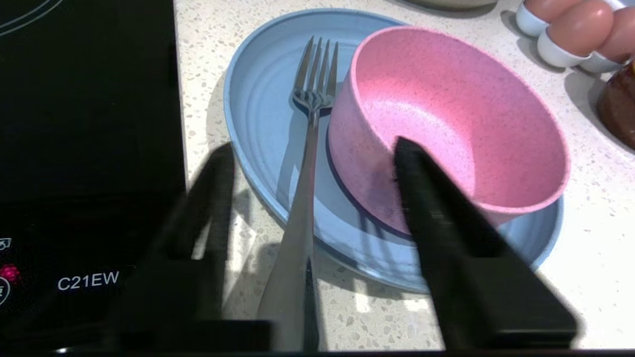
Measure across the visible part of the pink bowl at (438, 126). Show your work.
True span ~ 12.5 cm
Opposite edges: (329, 137), (553, 115)
Apparent span = sqrt((553 - 329)**2 + (137 - 115)**2) = 225 px
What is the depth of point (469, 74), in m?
0.218
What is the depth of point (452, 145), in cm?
24.0
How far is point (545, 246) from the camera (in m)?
0.170
